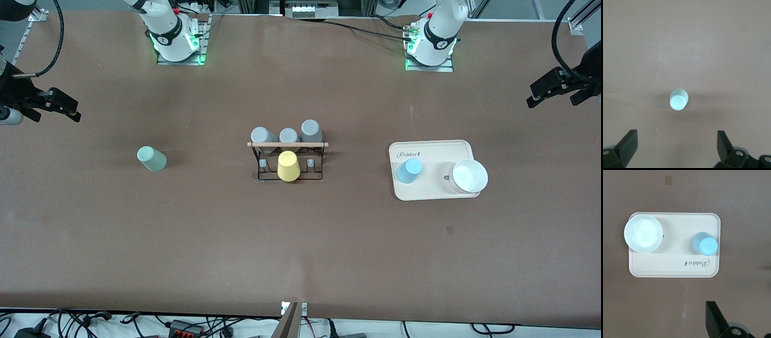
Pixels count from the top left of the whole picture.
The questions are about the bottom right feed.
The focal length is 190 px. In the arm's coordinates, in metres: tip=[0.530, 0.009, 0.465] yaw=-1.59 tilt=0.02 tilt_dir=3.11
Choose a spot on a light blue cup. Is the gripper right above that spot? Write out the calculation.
Light blue cup: pixel (705, 244)
Spot straight below the gripper: (660, 239)
Offset right in the image ≈ 0.133 m
Offset up in the image ≈ -0.011 m
Image right, in the arm's axes = (cos(yaw), sin(yaw)) = (cos(-1.59), sin(-1.59)) = (-0.019, -1.000)
Image up, in the arm's axes = (-sin(yaw), cos(yaw)) = (1.000, -0.019)
Move = offset right · image right + offset up · image up = 0.133 · (-0.019, -1.000) + (-0.011) · (1.000, -0.019) = (-0.014, -0.133) m
New position = tip + move = (0.530, 0.009) + (-0.014, -0.133) = (0.516, -0.124) m
Length of the move = √((-0.014)² + (-0.133)²) = 0.134 m
Lined up (within 0.02 m)? 0.134 ≥ 0.02, so no
